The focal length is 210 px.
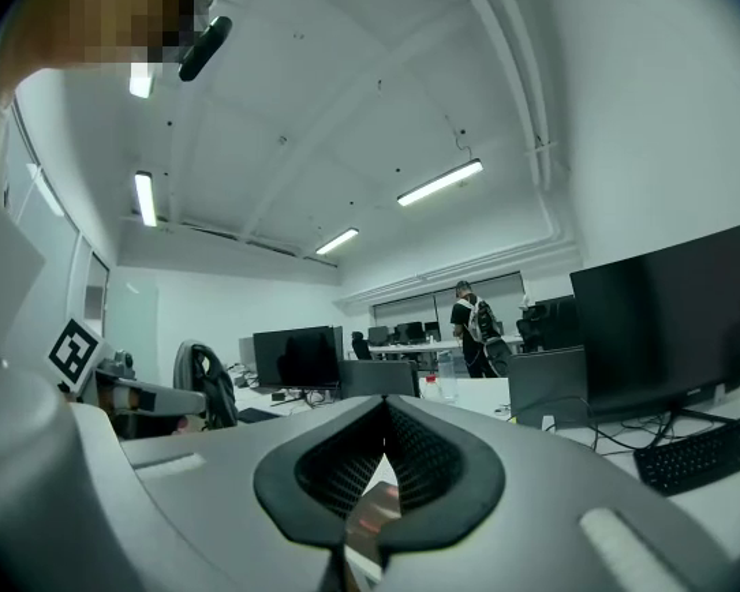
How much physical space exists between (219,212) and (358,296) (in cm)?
358.5

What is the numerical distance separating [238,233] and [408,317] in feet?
13.94

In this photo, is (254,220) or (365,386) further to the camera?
(254,220)

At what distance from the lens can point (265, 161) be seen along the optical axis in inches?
96.57

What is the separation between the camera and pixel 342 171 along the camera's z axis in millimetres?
2824

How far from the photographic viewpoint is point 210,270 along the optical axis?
12.054ft

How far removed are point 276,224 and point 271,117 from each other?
240.7 centimetres

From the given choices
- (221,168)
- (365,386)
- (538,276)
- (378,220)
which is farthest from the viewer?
(378,220)

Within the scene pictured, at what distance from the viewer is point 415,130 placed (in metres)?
2.14

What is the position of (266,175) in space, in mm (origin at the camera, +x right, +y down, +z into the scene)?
(-1593, -1831, 2711)

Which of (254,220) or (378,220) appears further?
(378,220)

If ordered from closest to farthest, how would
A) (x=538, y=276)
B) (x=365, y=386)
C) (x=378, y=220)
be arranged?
(x=365, y=386) → (x=538, y=276) → (x=378, y=220)

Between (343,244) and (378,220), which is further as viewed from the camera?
(343,244)

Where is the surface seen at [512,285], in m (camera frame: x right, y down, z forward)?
(2.557, -0.182, 3.203)

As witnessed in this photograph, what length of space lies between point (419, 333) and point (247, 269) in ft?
13.35

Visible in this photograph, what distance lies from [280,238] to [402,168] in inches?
125.12

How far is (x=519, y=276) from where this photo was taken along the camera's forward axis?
10.226ft

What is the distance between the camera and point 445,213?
3.80 meters

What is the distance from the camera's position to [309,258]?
217.94 inches

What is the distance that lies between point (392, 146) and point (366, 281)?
132.86 inches

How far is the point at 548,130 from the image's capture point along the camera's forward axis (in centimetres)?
139.9

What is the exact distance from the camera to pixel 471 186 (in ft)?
10.10

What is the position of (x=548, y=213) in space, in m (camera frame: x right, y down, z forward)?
(2.524, -1.188, 2.211)
